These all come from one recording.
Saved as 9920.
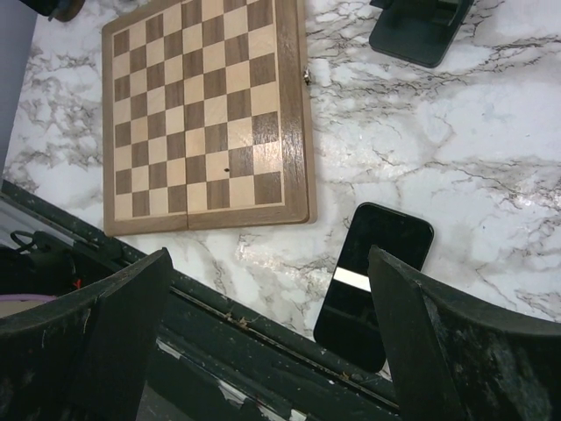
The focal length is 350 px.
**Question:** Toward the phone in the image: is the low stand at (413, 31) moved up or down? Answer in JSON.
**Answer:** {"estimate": "down"}

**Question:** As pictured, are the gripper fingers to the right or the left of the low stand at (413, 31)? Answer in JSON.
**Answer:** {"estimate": "left"}

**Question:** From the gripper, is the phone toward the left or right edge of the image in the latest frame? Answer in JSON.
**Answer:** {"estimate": "right"}

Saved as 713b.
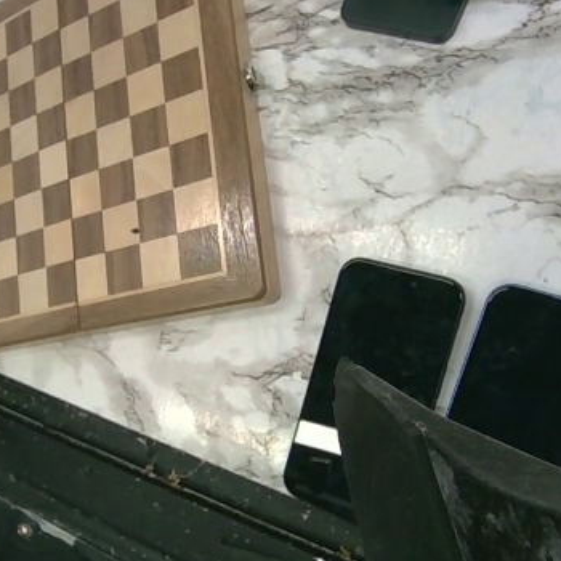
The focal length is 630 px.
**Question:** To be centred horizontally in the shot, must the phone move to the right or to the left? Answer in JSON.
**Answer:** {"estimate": "left"}

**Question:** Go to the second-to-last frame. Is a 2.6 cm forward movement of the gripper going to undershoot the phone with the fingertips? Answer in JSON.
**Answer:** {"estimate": true}

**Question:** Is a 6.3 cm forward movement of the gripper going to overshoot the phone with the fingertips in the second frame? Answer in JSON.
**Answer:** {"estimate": false}

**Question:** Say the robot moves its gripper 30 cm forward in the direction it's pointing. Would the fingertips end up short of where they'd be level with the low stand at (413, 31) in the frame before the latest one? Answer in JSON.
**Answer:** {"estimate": false}

